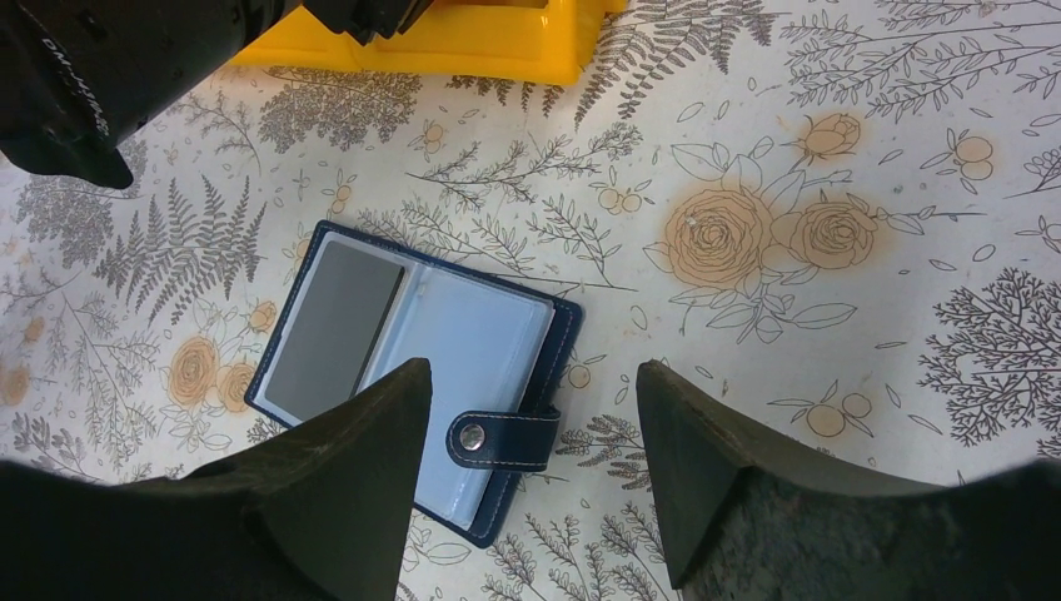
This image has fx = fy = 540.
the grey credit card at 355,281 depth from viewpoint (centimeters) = 26.3
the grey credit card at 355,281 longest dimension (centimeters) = 8.6
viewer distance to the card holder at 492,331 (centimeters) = 22.8
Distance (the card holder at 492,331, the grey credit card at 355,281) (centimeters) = 8.0
